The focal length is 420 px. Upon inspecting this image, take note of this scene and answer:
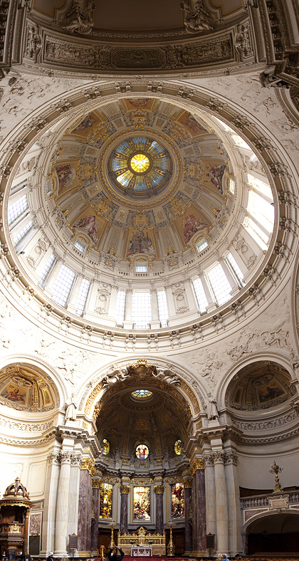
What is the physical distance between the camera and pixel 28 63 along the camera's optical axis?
38.8 ft

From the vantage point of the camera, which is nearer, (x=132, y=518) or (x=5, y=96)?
(x=5, y=96)

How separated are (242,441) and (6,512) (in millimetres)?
14515

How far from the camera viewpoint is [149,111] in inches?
1239

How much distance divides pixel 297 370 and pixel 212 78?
1522 cm

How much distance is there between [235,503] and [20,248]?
804 inches

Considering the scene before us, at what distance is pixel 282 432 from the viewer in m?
25.1

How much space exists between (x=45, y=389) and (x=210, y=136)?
20.9 metres

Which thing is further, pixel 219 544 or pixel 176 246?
pixel 176 246

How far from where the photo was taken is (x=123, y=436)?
3674 centimetres

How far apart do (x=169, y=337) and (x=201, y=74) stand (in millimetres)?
21065

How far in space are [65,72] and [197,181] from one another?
22.2 meters

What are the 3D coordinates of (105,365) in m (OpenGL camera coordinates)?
(-3.18, -6.09, -29.71)

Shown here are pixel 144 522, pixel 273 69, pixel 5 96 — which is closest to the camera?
pixel 273 69

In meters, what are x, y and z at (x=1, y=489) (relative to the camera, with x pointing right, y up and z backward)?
(-8.82, -12.42, -24.19)

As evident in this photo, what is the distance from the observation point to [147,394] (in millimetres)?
35469

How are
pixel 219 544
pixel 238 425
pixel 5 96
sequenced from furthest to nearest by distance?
1. pixel 238 425
2. pixel 219 544
3. pixel 5 96

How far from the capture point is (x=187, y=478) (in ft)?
103

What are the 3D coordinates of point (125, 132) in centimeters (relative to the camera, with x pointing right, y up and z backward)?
(-185, 1130, -3311)

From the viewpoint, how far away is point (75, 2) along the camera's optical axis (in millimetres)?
11885

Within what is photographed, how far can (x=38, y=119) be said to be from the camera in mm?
18286

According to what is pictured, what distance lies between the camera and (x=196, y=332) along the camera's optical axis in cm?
3015

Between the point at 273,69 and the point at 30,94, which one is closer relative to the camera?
the point at 273,69
